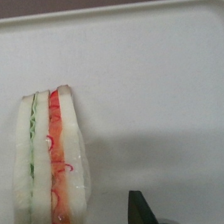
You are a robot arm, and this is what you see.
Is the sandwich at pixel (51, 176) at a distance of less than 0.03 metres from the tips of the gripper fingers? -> Yes
